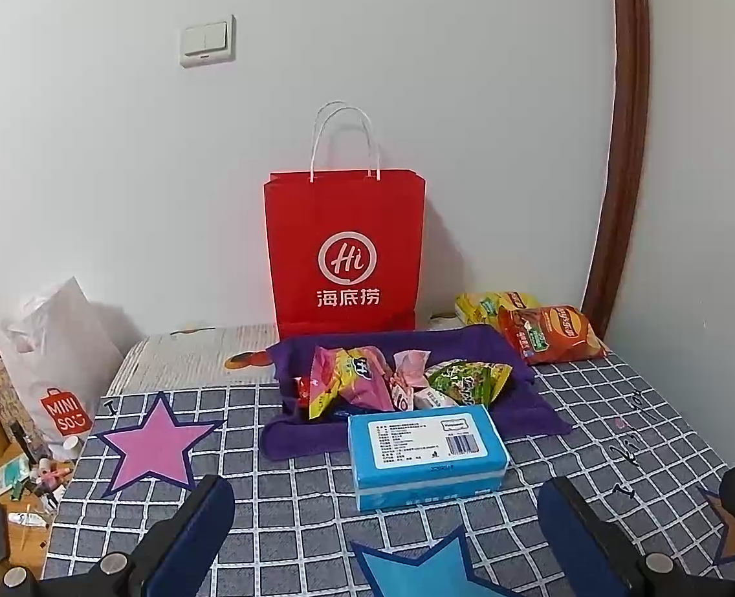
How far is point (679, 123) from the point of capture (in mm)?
537

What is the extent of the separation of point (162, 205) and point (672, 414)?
89.9 cm

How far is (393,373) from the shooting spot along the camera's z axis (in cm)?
55.4

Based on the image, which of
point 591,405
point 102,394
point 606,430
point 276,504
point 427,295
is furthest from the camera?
point 427,295

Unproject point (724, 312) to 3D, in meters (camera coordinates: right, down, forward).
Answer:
(0.616, -0.012, 0.485)

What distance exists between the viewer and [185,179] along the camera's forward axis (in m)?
0.591

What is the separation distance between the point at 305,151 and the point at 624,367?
0.659 m

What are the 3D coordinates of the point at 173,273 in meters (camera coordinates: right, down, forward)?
(-0.343, -0.056, 0.649)

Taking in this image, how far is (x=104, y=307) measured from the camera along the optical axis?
639 mm

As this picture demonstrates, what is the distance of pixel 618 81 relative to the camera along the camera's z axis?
2.063 feet

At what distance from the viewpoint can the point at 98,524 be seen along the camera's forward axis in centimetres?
30.3

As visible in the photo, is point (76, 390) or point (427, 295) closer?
point (76, 390)

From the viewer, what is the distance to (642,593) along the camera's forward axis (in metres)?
0.048

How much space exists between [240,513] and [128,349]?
0.497m

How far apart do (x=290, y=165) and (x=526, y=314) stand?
0.456m

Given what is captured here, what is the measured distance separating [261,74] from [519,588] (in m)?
0.743

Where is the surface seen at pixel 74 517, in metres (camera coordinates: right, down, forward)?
(-0.335, 0.222, 0.303)

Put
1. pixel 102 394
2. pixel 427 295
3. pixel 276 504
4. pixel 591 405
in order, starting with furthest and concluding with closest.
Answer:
pixel 427 295 → pixel 102 394 → pixel 591 405 → pixel 276 504

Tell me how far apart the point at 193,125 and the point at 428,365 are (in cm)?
53.9

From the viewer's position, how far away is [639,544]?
281 millimetres

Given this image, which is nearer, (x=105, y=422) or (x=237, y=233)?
(x=105, y=422)

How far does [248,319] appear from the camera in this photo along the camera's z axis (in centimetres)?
71.4

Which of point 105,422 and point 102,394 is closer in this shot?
point 105,422
